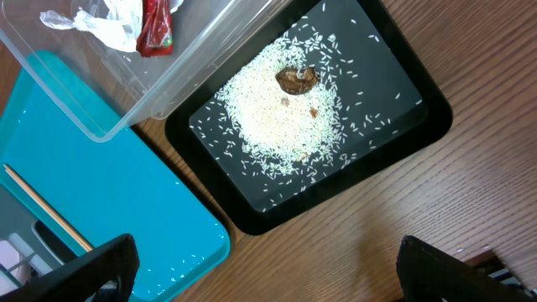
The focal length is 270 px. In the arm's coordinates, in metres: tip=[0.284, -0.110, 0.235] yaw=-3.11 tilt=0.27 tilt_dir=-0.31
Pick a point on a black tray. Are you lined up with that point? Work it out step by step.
Black tray: at (420, 126)
Where the gripper would land: (319, 113)
Error right in the image ≈ 0.107 m
Error up in the image ≈ -0.007 m
Image right, in the arm's axes = (cos(yaw), sin(yaw)) = (cos(-3.11), sin(-3.11)) = (-1.000, -0.032)
Image up, in the arm's axes = (-sin(yaw), cos(yaw)) = (0.032, -1.000)
Move = error right × image right + error up × image up = 0.107 × (-1.000, -0.032) + (-0.007) × (0.032, -1.000) = (-0.107, 0.004) m
Goal = tip + move = (0.284, -0.110) + (-0.107, 0.004) = (0.177, -0.106) m
Length of the move = √((-0.107)² + 0.004²) = 0.107 m
Lined up (within 0.02 m)? 0.107 ≥ 0.02, so no
